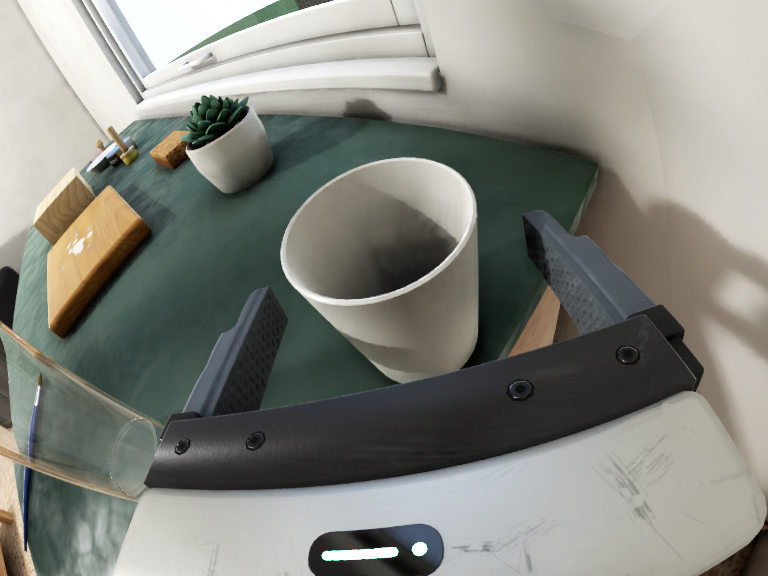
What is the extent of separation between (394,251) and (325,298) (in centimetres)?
8.2

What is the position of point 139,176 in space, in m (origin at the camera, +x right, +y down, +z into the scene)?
(-0.447, -0.204, 0.543)

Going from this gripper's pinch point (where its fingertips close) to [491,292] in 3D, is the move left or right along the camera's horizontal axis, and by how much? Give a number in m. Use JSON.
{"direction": "right", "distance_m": 0.054}

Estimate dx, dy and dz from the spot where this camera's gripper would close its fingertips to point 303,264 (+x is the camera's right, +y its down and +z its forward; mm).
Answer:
(-38, -2, -7)

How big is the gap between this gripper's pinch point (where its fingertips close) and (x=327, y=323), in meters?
0.08

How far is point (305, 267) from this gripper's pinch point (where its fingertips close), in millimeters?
38

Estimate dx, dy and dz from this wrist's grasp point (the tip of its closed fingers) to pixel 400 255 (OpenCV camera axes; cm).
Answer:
(0.3, -0.9, 3.7)

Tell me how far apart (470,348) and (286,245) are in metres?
0.10

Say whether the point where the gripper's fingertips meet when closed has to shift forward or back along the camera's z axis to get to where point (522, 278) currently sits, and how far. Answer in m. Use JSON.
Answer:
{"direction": "forward", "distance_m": 0.042}

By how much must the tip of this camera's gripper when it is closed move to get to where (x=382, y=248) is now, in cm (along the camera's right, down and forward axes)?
(-0.6, -1.2, 3.2)

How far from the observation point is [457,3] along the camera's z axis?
0.21 metres

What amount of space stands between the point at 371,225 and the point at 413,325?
2.69 inches

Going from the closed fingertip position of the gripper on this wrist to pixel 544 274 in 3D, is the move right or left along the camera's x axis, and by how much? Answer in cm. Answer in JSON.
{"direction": "right", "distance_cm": 5.4}

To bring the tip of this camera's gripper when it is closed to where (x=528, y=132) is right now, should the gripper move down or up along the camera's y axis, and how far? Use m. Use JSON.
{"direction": "up", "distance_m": 0.124}

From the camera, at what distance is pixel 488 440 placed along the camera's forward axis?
0.167 ft

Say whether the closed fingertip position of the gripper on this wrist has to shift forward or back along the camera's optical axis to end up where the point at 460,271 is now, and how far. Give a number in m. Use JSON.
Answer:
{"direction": "back", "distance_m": 0.037}

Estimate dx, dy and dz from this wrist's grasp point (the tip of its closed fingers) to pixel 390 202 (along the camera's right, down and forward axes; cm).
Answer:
(-0.3, -3.2, 1.3)

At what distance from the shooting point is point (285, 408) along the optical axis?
0.07 m

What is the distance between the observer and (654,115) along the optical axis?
183 mm

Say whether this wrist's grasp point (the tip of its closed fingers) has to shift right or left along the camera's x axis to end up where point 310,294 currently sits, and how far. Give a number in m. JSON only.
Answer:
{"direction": "left", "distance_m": 0.029}
